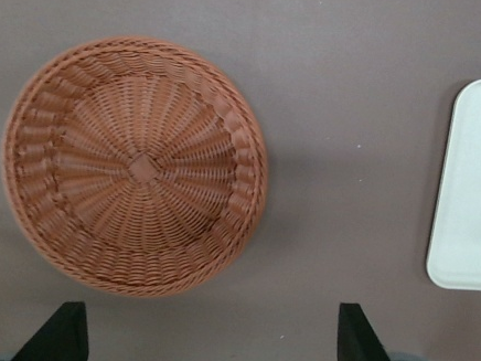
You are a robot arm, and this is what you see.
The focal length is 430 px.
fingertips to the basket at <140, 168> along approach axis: 35 centimetres
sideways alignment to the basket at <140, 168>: 11 centimetres to the left
